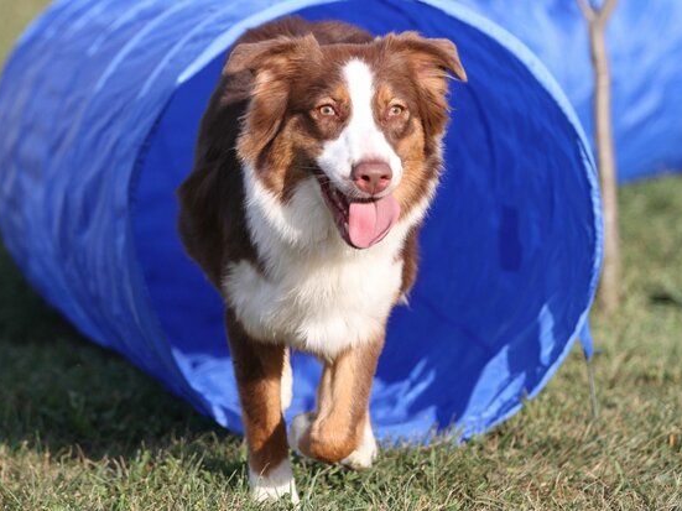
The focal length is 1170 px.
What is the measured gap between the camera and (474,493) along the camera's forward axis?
4.59 meters

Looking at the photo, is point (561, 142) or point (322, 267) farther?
point (561, 142)

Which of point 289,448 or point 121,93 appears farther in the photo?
point 121,93

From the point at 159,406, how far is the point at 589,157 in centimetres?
244

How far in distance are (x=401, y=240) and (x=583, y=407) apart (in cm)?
159

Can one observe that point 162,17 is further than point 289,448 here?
Yes

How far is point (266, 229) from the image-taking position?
4401 millimetres

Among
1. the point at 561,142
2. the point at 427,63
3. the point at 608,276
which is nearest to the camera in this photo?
the point at 427,63

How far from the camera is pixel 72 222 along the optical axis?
605cm

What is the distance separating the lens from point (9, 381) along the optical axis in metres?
6.12

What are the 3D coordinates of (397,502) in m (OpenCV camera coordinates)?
(0.21, 0.92, 4.37)

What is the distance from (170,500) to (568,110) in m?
2.24

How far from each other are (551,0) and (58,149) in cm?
404

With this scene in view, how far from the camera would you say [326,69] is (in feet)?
13.8

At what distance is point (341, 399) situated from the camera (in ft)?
15.0

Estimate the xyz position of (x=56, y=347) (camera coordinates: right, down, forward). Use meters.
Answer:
(-1.73, 0.56, 7.11)

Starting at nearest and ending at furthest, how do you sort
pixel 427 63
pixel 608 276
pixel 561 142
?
pixel 427 63
pixel 561 142
pixel 608 276

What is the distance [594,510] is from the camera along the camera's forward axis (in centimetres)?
444

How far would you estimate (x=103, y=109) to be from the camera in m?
5.94

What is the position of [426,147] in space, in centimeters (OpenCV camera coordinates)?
(32, -41, 442)

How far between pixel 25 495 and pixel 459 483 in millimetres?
1688

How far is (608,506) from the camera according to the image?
176 inches

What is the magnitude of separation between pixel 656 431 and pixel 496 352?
35.7 inches
